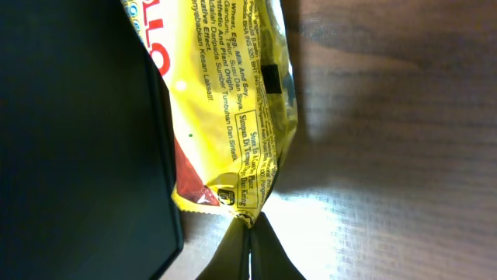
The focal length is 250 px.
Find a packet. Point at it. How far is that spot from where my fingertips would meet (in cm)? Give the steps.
Where the fingertips would meet: at (245, 231), depth ≈ 9.5 cm
Packet: at (214, 40), depth ≈ 7.4 cm
Ahead = object depth - fingertip depth = 7.4 - 9.5 = -2.1 cm
Right of the fingertips ≈ -0.9 cm
Down from the fingertips ≈ -6.4 cm
Distance = √(ahead² + right² + down²) = √((-2.1)² + (-0.9)² + (-6.4)²) = 6.8 cm
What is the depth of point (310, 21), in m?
0.077
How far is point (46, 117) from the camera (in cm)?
7.1
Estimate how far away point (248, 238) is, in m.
0.076
